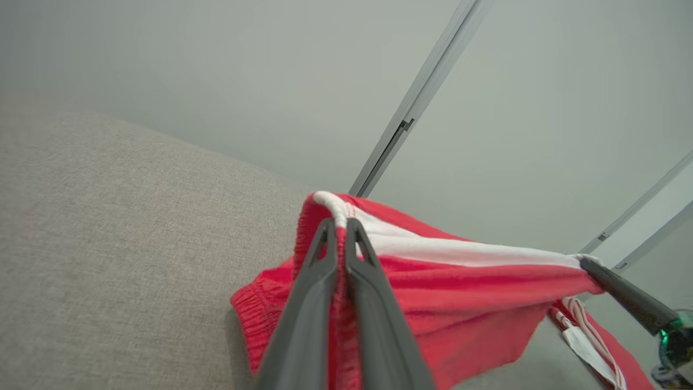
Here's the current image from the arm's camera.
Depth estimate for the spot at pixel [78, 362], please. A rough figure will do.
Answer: ~12 cm
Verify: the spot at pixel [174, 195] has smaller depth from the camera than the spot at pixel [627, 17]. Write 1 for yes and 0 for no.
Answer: 1
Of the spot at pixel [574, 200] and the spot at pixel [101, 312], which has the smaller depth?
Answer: the spot at pixel [101, 312]
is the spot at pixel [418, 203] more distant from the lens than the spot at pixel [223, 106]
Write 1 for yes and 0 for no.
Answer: 1
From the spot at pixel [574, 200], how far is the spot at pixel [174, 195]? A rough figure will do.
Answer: ~120 cm
